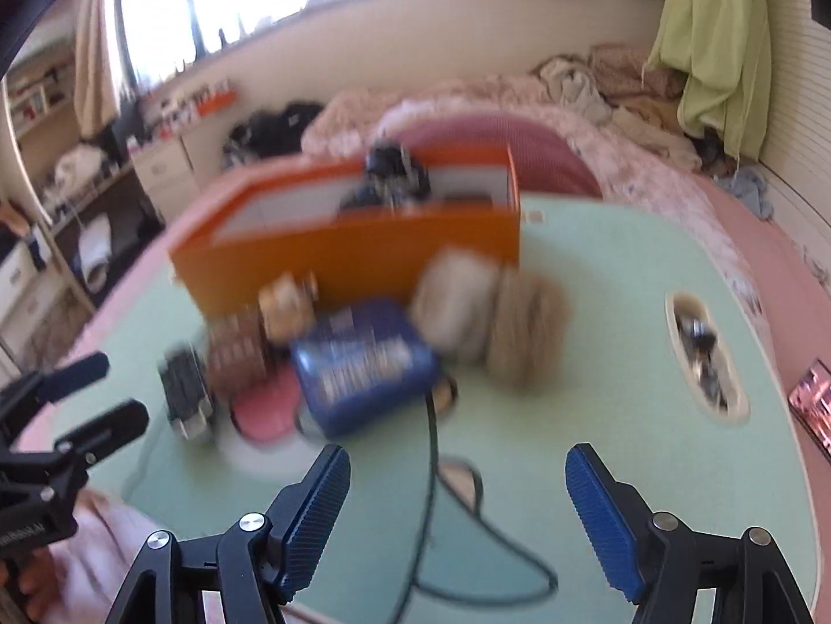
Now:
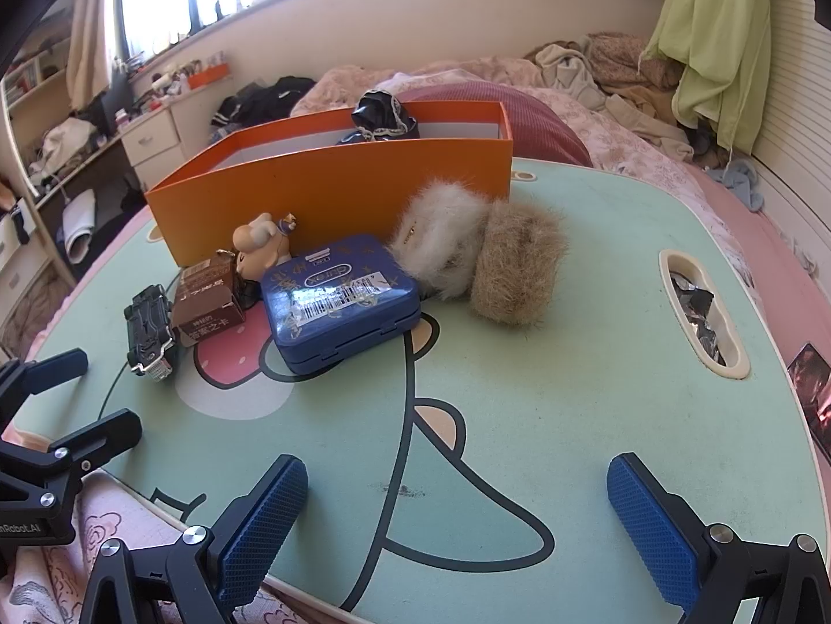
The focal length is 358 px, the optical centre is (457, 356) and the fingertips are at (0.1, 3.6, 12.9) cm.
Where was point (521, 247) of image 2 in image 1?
[530, 320]
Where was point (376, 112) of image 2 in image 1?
[387, 165]
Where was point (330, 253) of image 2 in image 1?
[353, 319]
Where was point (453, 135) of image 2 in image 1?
[463, 199]
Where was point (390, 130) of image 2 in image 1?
[401, 183]
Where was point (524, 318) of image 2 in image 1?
[535, 380]
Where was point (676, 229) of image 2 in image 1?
[682, 265]
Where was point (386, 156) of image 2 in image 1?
[400, 228]
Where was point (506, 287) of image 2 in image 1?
[518, 358]
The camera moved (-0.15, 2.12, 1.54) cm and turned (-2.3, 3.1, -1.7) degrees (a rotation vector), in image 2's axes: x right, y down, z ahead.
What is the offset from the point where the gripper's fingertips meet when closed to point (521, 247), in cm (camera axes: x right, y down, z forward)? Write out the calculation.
In image 1: (530, 320)
Lens distortion: small
With the camera's turn undone = (530, 320) rotated by (2.3, -3.1, 1.7) degrees = (512, 308)
Shift in y = 308 - 247 = 61 px
Pixels from centre = 308 - 356 = -48 px
Depth = (focal length · move down - pixels from centre · move ahead) / shift = (358 · 2.12 - (-48) · 1.54) / 61 = (758.96 - (-73.92)) / 61 = 832.88 / 61 = 13.7 cm
Right of the camera ≈ 2.6 cm
Down from the camera ≈ -4.4 cm
From the fingertips = (right, down, depth) - fingertips = (2.6, -4.4, 13.7) - (0.1, 3.6, 12.9) = (2.5, -8.0, 0.8) cm
Between the fingers? no
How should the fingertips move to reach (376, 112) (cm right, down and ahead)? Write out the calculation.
In image 1: (387, 165)
Lens distortion: too large to triangulate
Depth by eye ≈ 20.9 cm
Right of the camera ≈ -5.8 cm
Down from the camera ≈ -17.5 cm
From the fingertips = (right, down, depth) - fingertips = (-5.8, -17.5, 20.9) - (0.1, 3.6, 12.9) = (-5.9, -21.1, 8.0) cm
Between the fingers? no
